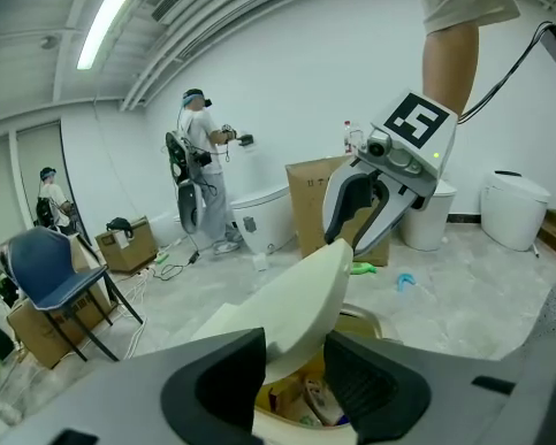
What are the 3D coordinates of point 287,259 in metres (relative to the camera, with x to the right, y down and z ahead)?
(0.068, 0.281, 1.310)

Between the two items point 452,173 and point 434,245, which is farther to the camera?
point 452,173

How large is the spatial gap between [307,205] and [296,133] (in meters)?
1.152

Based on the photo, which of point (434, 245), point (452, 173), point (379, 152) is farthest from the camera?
point (452, 173)

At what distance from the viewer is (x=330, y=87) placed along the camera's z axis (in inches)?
59.13

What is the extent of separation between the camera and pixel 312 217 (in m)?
1.055

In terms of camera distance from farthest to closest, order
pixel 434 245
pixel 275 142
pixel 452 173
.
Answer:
1. pixel 275 142
2. pixel 452 173
3. pixel 434 245

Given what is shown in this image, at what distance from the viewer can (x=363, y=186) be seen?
8.17 inches

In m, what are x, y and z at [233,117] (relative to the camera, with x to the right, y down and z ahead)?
(-0.571, -1.316, 2.058)

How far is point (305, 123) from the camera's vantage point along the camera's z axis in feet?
5.704

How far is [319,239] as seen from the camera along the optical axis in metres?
1.080

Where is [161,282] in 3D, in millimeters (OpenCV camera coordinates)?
(-1052, 502, 1370)

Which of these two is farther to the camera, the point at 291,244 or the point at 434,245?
the point at 291,244

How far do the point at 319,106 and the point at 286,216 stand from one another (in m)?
1.196

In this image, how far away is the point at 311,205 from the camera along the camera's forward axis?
3.393ft

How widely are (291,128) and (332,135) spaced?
44.1 cm

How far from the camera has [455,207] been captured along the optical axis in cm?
119.7

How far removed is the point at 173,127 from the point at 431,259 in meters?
3.650

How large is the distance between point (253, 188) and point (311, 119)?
1065 mm

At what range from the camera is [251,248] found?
149.7 cm

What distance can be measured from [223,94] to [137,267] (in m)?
2.332

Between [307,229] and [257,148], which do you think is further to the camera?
[257,148]

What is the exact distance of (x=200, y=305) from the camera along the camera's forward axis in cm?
97.3
